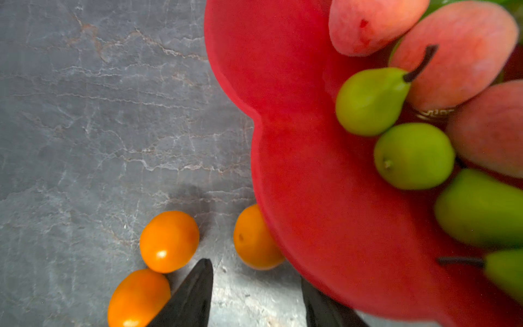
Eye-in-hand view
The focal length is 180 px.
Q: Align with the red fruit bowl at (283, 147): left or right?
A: right
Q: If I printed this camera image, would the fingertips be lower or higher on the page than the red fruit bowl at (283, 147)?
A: lower
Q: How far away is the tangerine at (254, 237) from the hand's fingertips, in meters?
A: around 0.015 meters
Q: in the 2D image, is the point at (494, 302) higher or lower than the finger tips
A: lower
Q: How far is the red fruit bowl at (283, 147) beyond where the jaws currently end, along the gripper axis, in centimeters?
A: around 1.3 centimeters
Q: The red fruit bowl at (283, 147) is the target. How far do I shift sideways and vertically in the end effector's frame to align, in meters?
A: right: 0.011 meters and up: 0.057 meters
